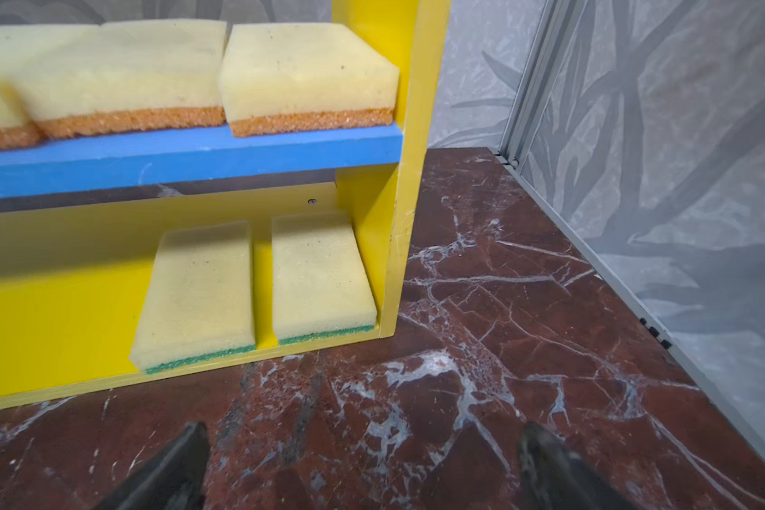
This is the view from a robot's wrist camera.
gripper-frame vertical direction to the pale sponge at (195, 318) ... down
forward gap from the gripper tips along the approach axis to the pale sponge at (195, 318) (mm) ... 103
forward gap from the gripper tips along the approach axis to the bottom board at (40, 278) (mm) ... 156
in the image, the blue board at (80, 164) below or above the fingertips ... above
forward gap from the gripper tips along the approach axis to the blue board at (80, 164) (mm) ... 57
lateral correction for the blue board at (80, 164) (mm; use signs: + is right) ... -103
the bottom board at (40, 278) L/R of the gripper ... left
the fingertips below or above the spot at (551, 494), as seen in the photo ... above
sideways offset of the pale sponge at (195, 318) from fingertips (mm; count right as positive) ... -104
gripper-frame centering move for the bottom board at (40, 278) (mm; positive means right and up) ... [-254, -37]
